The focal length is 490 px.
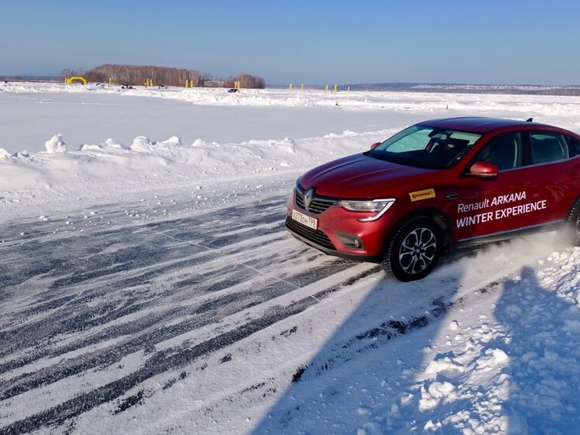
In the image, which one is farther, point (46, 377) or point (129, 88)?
point (129, 88)

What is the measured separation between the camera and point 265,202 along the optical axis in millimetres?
8405

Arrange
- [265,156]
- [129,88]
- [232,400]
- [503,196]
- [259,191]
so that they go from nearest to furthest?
[232,400], [503,196], [259,191], [265,156], [129,88]

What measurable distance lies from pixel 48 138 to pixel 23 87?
34.3 meters

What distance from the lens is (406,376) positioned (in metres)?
3.47

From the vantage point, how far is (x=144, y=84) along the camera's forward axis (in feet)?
262

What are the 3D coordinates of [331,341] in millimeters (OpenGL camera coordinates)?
(337, -1010, -3973)

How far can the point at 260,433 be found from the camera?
2951 millimetres

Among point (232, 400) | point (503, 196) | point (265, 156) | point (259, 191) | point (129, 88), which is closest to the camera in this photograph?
point (232, 400)

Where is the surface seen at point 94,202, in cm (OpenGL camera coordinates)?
(-322, 24, -814)

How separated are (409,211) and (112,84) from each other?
72837 mm

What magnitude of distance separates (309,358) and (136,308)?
1.73 m

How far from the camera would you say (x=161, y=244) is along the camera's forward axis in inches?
244

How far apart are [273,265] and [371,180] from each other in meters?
1.47

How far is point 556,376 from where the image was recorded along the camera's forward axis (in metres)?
3.15

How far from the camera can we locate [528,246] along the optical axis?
6299 mm

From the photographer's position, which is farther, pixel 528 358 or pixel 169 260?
pixel 169 260

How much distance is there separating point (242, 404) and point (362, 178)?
2.87 metres

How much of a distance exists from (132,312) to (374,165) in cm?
309

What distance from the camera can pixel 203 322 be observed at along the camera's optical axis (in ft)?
13.9

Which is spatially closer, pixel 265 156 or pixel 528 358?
pixel 528 358

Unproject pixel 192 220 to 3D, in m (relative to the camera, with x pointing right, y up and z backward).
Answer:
(-1.44, -0.05, -7.24)

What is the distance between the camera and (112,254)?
5.80 m
